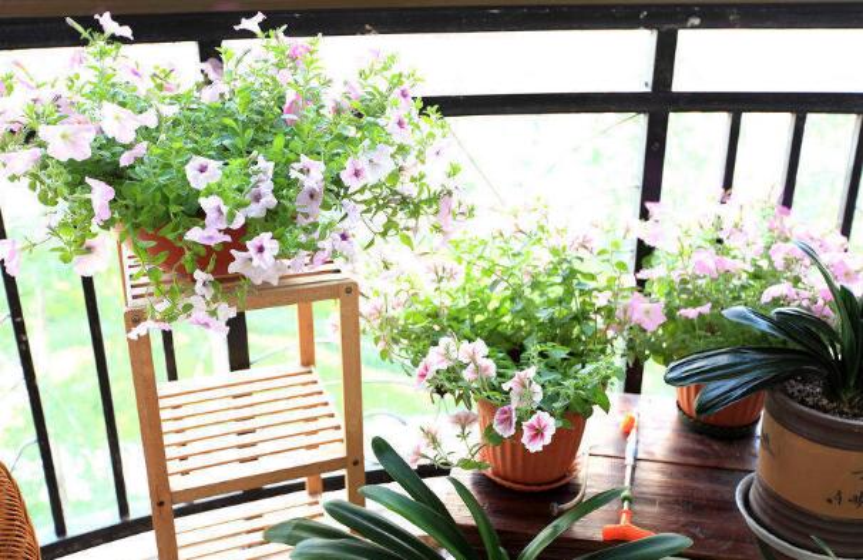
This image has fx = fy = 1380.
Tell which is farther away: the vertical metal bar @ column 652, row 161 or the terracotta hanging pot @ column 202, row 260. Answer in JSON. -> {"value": "vertical metal bar"}
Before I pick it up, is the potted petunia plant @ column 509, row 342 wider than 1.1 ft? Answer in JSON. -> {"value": true}
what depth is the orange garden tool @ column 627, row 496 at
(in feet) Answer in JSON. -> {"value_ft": 9}
